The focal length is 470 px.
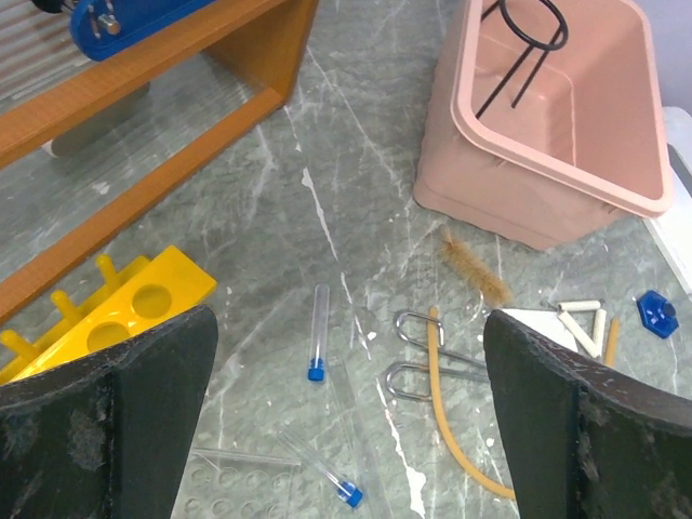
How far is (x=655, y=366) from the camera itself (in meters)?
0.50

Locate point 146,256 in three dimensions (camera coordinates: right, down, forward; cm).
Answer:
(-16.2, -0.2, 38.6)

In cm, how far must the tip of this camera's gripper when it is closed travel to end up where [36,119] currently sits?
19.8

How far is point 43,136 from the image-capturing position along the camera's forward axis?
239 mm

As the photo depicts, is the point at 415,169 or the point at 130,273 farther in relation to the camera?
the point at 415,169

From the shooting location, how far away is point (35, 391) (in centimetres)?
8.2

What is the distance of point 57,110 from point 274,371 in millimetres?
233

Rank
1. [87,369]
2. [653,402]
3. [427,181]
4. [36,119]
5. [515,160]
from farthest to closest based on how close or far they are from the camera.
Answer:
[427,181] > [515,160] > [36,119] > [87,369] > [653,402]

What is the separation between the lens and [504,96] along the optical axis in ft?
1.95

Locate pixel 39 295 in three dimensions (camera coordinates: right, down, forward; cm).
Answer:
(-22.5, 2.7, 35.0)

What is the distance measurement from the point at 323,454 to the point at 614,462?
0.33 m

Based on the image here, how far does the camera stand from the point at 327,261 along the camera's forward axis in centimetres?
43.2

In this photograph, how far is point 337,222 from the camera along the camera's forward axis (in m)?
0.45

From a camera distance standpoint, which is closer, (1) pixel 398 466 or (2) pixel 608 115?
(1) pixel 398 466

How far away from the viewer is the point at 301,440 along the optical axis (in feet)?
1.20

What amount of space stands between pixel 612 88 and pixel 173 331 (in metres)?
0.56

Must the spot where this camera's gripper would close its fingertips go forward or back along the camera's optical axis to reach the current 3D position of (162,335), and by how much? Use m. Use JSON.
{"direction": "back", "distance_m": 0.034}

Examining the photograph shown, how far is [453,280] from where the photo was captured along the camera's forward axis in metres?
0.47

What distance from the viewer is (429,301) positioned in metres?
0.45

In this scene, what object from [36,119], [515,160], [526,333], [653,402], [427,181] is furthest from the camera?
[427,181]

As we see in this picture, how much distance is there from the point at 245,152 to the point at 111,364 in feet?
1.25

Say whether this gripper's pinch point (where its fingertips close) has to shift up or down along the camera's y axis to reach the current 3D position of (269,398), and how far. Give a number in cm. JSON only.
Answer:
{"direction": "down", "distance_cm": 9.1}

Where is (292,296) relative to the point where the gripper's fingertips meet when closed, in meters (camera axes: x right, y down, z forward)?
(-0.047, 0.014, 0.260)

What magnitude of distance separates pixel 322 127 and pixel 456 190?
0.16 metres

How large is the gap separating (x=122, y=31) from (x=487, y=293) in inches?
14.53

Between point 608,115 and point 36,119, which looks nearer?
point 36,119

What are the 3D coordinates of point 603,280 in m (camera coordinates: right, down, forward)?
(0.299, 0.024, 0.526)
